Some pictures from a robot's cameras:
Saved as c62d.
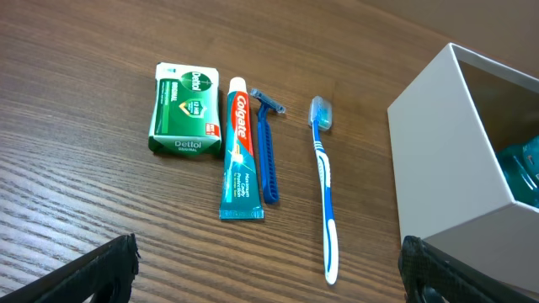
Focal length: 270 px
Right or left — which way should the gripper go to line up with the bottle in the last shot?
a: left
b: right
b: right
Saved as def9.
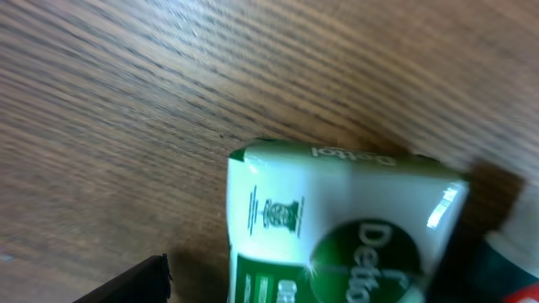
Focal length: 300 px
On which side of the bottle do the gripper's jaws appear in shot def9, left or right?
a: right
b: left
b: left
